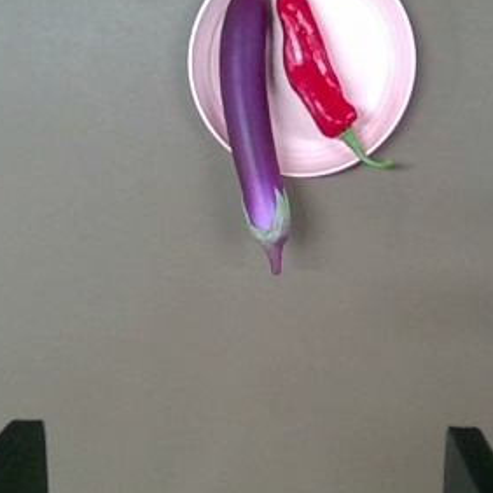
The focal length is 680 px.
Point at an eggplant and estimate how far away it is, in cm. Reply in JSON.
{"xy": [245, 27], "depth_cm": 56.9}
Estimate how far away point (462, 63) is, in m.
0.604
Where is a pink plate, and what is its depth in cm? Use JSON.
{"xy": [362, 18], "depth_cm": 59.5}
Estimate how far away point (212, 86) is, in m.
0.610
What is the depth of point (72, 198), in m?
0.652
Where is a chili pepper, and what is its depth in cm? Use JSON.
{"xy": [308, 63], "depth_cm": 57.8}
